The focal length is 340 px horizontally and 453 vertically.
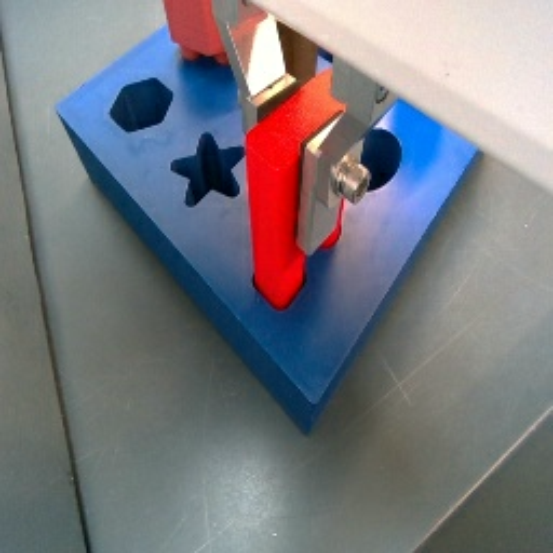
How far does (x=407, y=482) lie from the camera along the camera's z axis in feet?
0.583

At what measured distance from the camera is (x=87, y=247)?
242mm

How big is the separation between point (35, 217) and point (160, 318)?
0.125 metres

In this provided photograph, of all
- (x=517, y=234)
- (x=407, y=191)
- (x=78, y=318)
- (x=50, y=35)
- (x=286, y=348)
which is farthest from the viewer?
(x=50, y=35)

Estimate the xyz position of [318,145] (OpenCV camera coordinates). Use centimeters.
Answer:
(1.7, -3.4, 11.5)

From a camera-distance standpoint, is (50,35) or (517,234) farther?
(50,35)

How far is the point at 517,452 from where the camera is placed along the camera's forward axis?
18.2 centimetres

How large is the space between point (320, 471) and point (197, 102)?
18.8cm

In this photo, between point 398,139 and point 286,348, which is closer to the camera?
point 286,348

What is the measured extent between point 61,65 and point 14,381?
0.255 m

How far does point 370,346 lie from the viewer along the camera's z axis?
0.208 m

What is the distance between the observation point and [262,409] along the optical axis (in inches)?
7.65

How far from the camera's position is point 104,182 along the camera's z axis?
231 millimetres

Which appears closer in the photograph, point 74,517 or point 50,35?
point 74,517

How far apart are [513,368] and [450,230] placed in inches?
3.15

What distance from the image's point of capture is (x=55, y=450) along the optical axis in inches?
7.04

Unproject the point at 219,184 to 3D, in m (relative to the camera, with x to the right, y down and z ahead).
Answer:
(-0.035, -0.048, 0.231)

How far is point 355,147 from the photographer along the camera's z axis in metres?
0.114

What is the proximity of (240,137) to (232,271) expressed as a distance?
7.4cm

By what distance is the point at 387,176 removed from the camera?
240 millimetres

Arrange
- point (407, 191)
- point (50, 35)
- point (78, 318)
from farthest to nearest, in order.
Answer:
point (50, 35) > point (78, 318) > point (407, 191)

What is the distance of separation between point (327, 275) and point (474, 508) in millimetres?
116

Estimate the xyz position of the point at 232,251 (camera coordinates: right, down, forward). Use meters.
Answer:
(-0.020, -0.011, 0.178)
